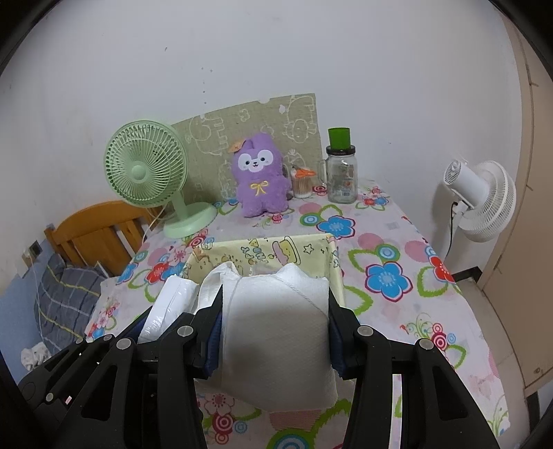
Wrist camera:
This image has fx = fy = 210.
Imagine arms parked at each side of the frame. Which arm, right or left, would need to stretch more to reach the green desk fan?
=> right
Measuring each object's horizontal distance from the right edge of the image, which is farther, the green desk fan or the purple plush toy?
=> the green desk fan
